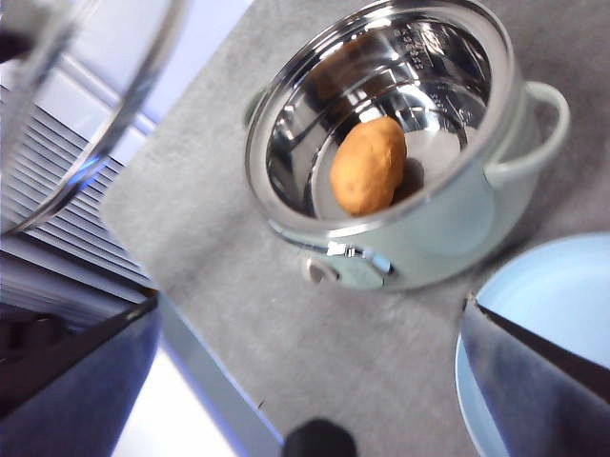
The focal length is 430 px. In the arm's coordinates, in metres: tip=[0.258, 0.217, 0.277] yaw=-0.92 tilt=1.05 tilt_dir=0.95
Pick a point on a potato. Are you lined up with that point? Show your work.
Potato: at (369, 165)
Where the gripper would land if lowered vertically: (470, 437)
Gap right in the image: about -0.024 m
Gap up in the image: about 0.201 m
Image right, in the arm's axes = (cos(yaw), sin(yaw)) = (cos(-0.92), sin(-0.92)) = (0.606, -0.796)
Image up, in the arm's axes = (-sin(yaw), cos(yaw)) = (0.796, 0.606)
Move = gap right * image right + gap up * image up = -0.024 * (0.606, -0.796) + 0.201 * (0.796, 0.606) = (0.145, 0.141) m
Goal = tip + move = (0.258, 0.217) + (0.145, 0.141) = (0.403, 0.358) m
Length of the move = sqrt(0.145^2 + 0.141^2) = 0.202 m
Lined up (within 0.02 m)? 0.202 >= 0.02, so no
